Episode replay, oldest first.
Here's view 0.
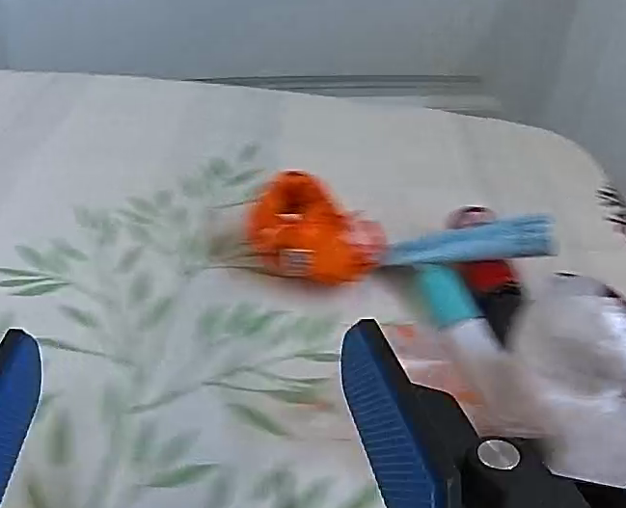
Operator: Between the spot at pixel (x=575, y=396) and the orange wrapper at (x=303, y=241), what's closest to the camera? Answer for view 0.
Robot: spot at pixel (x=575, y=396)
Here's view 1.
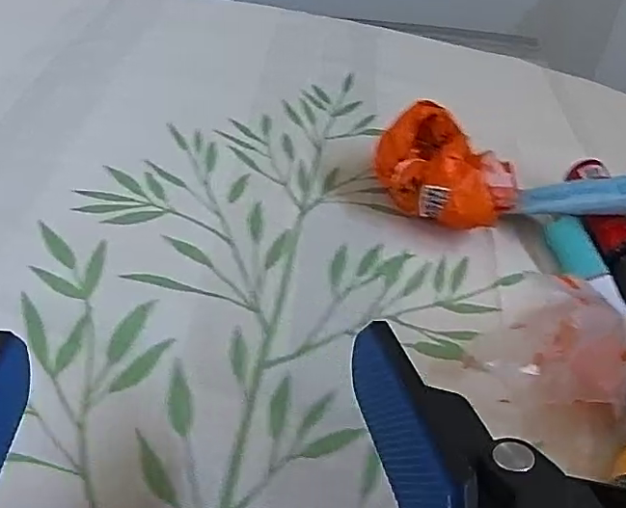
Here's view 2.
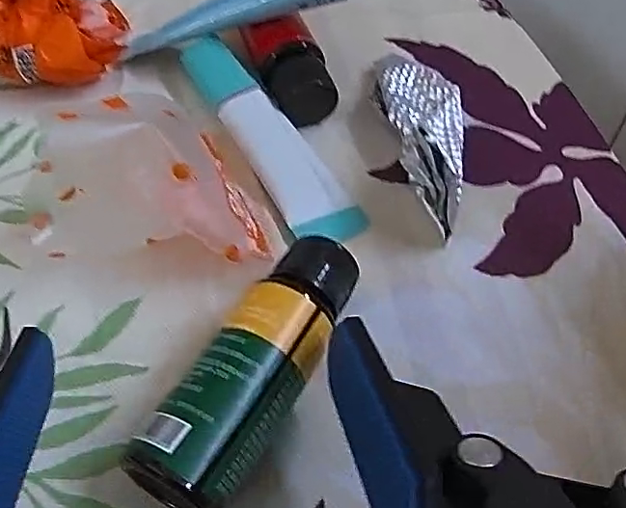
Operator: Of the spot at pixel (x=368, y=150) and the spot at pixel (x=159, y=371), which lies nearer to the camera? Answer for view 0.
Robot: spot at pixel (x=159, y=371)
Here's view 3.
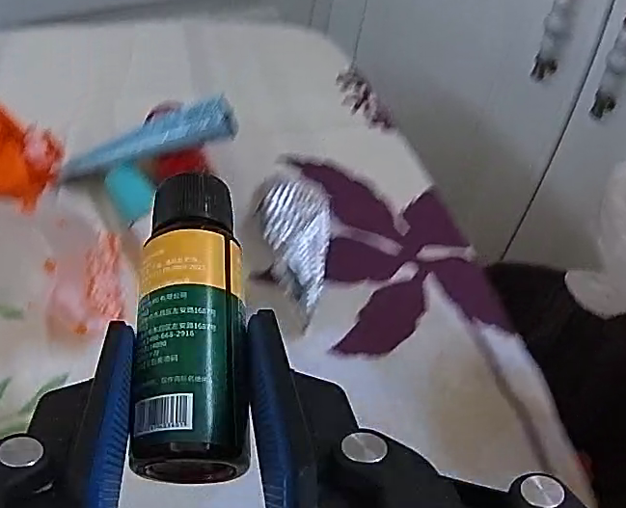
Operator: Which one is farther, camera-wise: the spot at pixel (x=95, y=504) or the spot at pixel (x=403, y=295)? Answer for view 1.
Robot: spot at pixel (x=403, y=295)
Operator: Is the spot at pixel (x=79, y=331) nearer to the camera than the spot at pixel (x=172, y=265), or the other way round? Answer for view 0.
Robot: spot at pixel (x=79, y=331)
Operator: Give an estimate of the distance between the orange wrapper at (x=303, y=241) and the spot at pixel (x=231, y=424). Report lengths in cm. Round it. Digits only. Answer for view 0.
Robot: 8
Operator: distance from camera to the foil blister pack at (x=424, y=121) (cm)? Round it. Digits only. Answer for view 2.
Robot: 18
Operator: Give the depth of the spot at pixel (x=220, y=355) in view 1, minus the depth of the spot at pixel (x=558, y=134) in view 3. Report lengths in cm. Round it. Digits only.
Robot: -40
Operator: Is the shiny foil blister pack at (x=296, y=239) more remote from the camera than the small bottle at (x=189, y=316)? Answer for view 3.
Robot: Yep.
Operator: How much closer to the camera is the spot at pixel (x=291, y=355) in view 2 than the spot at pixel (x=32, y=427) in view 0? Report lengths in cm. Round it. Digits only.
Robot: 6
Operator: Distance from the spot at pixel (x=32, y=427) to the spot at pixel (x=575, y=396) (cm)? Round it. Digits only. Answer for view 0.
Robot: 18
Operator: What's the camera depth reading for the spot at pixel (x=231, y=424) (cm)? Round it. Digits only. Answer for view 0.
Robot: 20
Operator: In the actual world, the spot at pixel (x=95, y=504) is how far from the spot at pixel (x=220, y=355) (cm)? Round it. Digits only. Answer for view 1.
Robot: 6
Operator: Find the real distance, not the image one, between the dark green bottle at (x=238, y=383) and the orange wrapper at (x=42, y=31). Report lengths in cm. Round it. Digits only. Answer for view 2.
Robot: 14
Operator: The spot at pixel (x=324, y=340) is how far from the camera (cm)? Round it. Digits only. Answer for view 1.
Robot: 19
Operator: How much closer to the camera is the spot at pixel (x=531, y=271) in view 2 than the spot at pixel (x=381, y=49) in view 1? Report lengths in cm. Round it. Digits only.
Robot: 17
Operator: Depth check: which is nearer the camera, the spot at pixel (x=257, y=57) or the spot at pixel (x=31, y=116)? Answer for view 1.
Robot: spot at pixel (x=31, y=116)
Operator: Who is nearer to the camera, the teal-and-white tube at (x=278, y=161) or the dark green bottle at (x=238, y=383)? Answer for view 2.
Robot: dark green bottle
